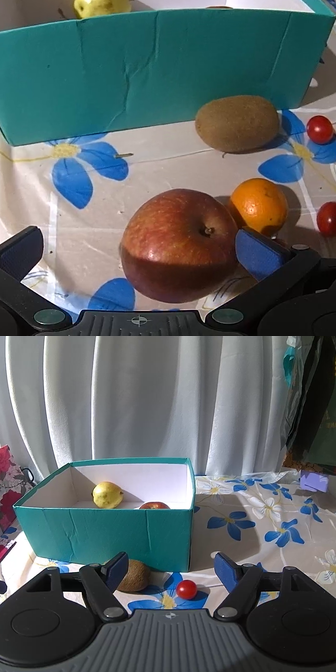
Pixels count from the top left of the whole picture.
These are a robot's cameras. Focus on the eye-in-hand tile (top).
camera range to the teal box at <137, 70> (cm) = 20.6
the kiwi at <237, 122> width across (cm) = 4.6
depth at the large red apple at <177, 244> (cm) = 14.1
